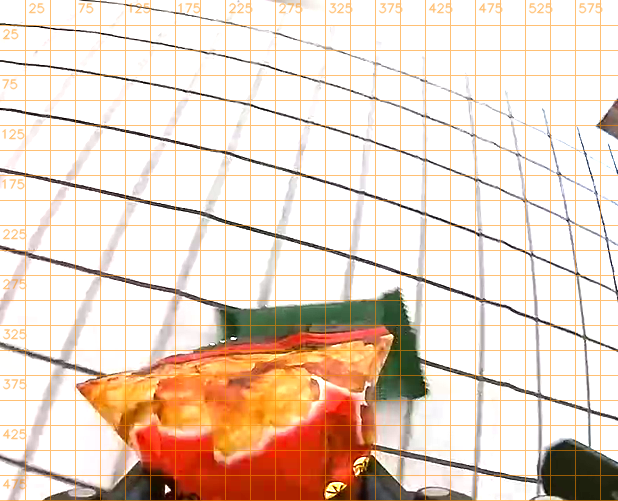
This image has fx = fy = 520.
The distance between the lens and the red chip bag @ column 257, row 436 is 12.1 centimeters.
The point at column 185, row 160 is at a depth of 27.5 centimeters.
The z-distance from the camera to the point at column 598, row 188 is 37.2 centimeters.
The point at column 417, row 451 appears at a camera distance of 21.3 centimeters.
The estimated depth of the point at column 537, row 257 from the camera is 30.4 centimeters.
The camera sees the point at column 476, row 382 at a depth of 24.1 centimeters.
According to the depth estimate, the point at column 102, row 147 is 26.8 centimeters from the camera.
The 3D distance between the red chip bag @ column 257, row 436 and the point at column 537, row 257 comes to 24.3 centimeters.
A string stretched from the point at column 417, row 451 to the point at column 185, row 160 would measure 18.8 centimeters.
